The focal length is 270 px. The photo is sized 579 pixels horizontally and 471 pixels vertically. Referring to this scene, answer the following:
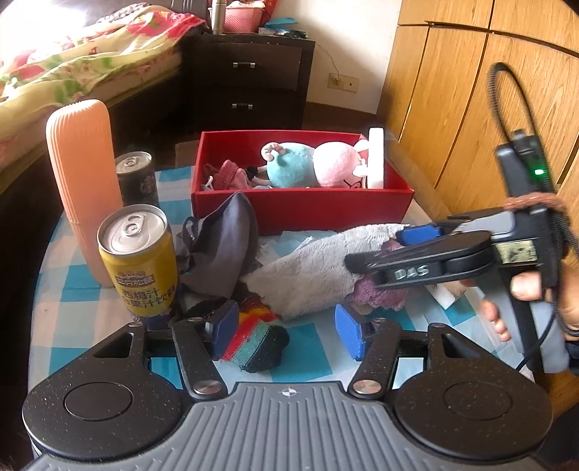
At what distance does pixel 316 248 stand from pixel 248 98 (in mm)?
984

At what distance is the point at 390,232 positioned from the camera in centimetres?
26.5

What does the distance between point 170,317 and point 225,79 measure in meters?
1.065

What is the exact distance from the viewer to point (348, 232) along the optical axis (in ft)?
0.898

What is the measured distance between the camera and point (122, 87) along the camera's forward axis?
54.9 cm

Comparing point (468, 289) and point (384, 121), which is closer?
point (468, 289)

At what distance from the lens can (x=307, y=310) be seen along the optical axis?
252 millimetres

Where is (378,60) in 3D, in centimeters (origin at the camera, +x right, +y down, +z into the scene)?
(48.6, -100.0, 115.7)

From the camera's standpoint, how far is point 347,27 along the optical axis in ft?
3.445

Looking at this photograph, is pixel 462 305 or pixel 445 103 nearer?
pixel 462 305

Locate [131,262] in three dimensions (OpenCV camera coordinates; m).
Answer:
(-0.098, 0.011, 0.150)

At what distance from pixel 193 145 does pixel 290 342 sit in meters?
0.472

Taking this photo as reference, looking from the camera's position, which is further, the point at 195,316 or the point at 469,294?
the point at 469,294

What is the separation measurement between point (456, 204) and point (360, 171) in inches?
20.77

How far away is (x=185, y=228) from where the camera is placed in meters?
0.274

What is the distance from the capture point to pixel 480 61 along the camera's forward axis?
19.11 inches

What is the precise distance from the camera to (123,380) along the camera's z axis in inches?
2.21
